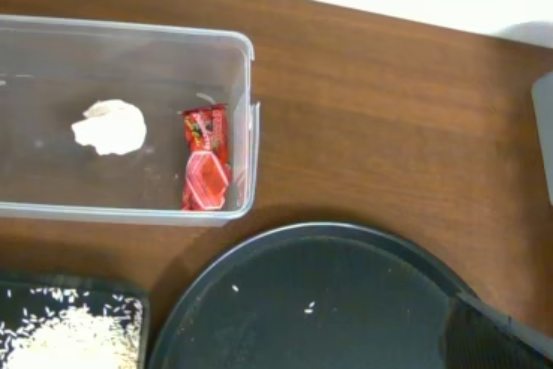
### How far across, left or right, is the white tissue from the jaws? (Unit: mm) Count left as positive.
+102

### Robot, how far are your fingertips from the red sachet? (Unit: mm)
429

